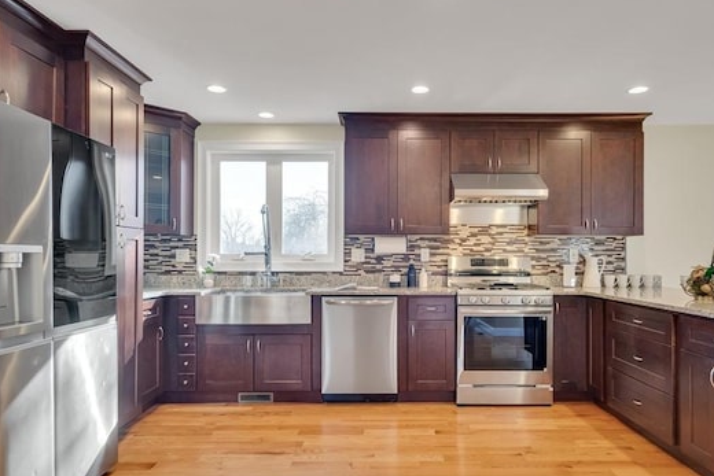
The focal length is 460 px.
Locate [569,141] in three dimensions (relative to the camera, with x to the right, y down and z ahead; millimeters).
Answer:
(1857, -838, 3922)

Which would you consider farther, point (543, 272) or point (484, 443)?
point (543, 272)

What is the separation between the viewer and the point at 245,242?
4.31 m

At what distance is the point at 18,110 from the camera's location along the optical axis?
6.30 feet

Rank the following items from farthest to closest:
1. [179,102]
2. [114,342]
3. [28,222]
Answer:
[179,102] → [114,342] → [28,222]

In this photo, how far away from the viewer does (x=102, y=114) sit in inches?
112

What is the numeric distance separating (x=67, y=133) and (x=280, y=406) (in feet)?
7.80

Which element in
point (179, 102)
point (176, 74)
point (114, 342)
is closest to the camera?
point (114, 342)

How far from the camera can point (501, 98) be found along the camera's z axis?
3491 mm

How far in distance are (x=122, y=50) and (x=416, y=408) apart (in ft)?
10.2

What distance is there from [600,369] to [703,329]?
127 centimetres

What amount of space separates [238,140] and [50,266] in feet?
8.35

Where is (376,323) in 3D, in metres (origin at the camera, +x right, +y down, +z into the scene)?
(0.16, 0.68, 3.60)

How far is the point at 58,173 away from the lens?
6.96 feet

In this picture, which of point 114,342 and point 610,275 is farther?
point 610,275

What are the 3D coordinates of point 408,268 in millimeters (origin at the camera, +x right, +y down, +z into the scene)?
(473, 277, 4109)

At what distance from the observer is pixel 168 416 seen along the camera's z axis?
11.1ft

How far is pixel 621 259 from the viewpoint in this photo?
4.09 meters

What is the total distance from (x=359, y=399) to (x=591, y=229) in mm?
2465

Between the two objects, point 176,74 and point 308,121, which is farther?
point 308,121

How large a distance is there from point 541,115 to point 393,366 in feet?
8.08

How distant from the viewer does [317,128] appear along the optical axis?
4.31m

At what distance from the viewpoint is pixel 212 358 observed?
3.68 metres
